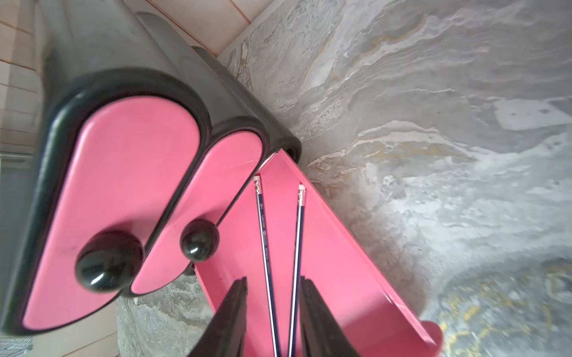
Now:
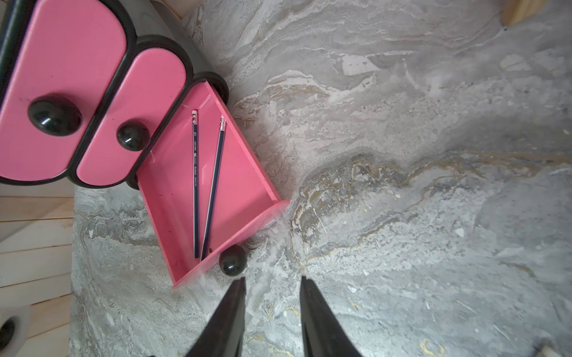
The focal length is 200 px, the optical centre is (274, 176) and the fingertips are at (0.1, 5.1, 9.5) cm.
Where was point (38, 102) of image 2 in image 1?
[89, 253]
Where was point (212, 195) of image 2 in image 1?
[296, 291]
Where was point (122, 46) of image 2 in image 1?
[194, 145]
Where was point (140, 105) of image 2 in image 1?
[207, 201]
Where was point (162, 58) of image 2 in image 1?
[239, 142]
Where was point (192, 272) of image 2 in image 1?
out of view
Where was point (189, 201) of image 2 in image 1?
[261, 292]
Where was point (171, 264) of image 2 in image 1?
out of view
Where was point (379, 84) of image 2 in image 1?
out of view
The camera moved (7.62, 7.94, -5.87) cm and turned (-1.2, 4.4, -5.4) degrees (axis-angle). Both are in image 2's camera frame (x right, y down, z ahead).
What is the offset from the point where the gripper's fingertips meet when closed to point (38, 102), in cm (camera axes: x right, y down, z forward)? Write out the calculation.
In image 1: (89, 253)
Lens distortion: small
Corrected for the turn = (89, 253) rotated by (1.2, -4.4, 5.4) degrees = (53, 234)
Disparity in y = 234 − 102 = 132 px
Pixels from centre = 234 − 176 = 58 px
Depth = (focal length × move down − pixels from centre × move ahead) ÷ disparity = (200 × 7.94 − 58 × (-5.87)) ÷ 132 = (1588 − (-340.46)) ÷ 132 = 1928.46 ÷ 132 = 14.6 cm
Right of the camera ≈ -17.3 cm
Down from the camera ≈ -5.0 cm
From the fingertips = (right, down, depth) − fingertips = (-17.3, -5.0, 14.6) − (0.1, 5.1, 9.5) = (-17.4, -10.1, 5.1) cm
Between the fingers? no
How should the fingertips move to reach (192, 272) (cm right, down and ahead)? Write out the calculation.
In image 1: out of view, so can't triangulate
Estimated depth ≈ 22.8 cm
Right of the camera ≈ -9.4 cm
Down from the camera ≈ 10.2 cm
From the fingertips = (right, down, depth) − fingertips = (-9.4, 10.2, 22.8) − (0.1, 5.1, 9.5) = (-9.5, 5.1, 13.3) cm
Between the fingers? no
